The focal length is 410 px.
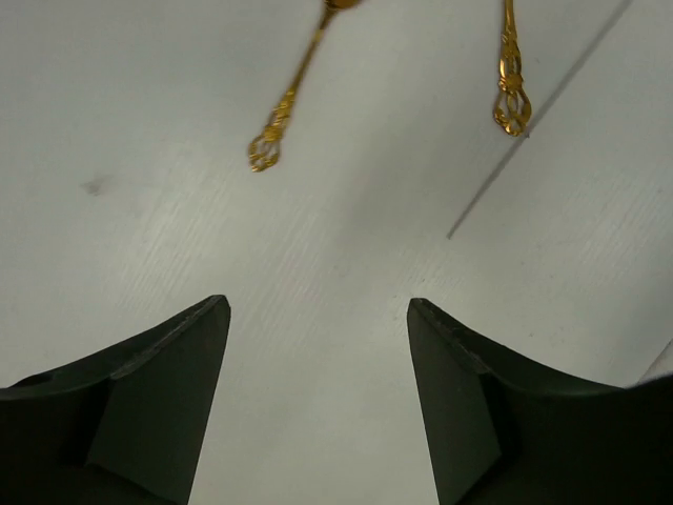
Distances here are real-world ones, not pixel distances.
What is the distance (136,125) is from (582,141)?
30.6 centimetres

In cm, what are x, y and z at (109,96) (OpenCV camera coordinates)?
(-14.4, -10.6, 26.4)

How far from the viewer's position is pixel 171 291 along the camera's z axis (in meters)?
0.298

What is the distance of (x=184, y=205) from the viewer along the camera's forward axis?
28.4cm

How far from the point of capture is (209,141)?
275mm

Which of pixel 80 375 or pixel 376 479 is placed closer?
pixel 80 375

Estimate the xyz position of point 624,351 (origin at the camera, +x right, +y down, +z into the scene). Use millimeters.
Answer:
(237, 75, 330)

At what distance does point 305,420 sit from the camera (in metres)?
0.330

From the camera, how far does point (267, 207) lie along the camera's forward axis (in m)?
0.287

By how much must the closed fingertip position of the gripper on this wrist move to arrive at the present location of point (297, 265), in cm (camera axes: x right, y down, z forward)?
(-2.0, -1.2, 14.9)

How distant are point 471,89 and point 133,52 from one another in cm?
22.2

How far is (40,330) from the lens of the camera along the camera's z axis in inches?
11.81

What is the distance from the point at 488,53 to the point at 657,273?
0.701ft

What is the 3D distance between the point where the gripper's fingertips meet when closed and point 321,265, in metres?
0.150

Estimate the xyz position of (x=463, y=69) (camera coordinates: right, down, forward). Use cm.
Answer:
(8.7, -12.6, 27.2)

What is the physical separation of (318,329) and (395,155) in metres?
0.139

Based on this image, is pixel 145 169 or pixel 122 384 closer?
pixel 122 384

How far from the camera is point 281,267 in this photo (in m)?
0.298

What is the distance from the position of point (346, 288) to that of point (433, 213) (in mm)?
83

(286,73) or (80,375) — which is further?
(286,73)

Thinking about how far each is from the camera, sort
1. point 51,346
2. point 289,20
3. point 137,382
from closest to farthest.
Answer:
point 137,382, point 289,20, point 51,346

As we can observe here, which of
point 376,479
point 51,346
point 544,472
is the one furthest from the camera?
point 376,479

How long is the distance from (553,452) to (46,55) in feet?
1.083

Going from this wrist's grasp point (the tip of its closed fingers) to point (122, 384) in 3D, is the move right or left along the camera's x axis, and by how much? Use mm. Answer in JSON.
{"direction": "left", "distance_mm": 34}

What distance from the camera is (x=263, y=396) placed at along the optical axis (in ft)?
1.058

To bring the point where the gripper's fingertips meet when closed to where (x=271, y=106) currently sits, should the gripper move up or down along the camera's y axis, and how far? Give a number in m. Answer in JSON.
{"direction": "up", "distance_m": 0.118}

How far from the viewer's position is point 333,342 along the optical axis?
1.032 feet
